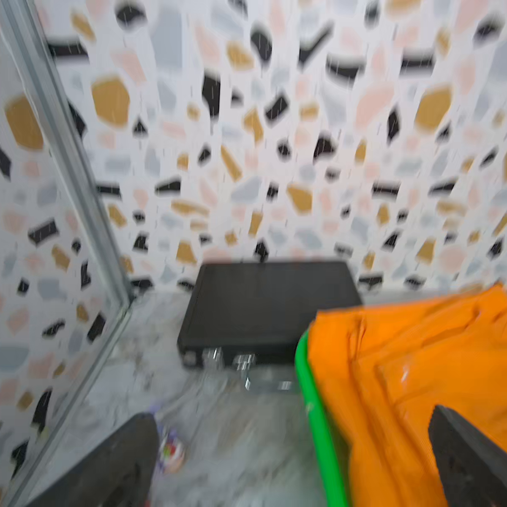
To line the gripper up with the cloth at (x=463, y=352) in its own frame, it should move 19.4cm to the right and 15.1cm down.
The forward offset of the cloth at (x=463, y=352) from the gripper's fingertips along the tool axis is 18.2cm.
